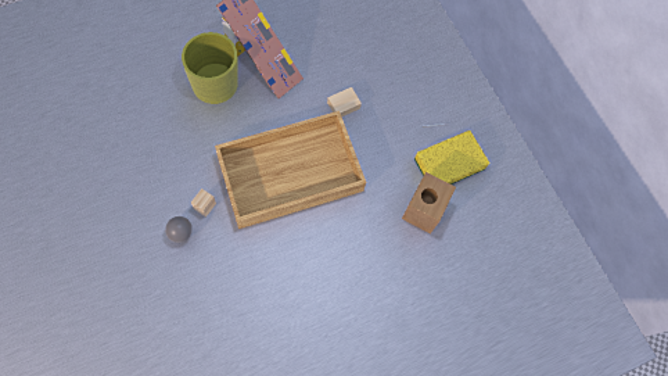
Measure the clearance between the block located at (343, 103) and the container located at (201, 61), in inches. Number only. 6.5
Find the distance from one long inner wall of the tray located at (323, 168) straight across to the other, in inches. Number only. 4.9
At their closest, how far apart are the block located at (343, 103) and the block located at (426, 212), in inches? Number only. 6.9
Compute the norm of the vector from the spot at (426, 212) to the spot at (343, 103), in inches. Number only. 10.1
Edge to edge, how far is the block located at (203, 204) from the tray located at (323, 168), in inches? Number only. 1.0
